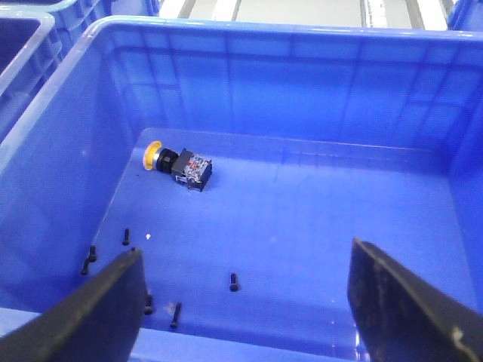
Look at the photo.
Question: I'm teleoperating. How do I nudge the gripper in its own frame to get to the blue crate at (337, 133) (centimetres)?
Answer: right: 12.1 cm / down: 5.1 cm / forward: 37.1 cm

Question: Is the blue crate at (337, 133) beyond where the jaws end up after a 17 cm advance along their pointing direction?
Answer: yes

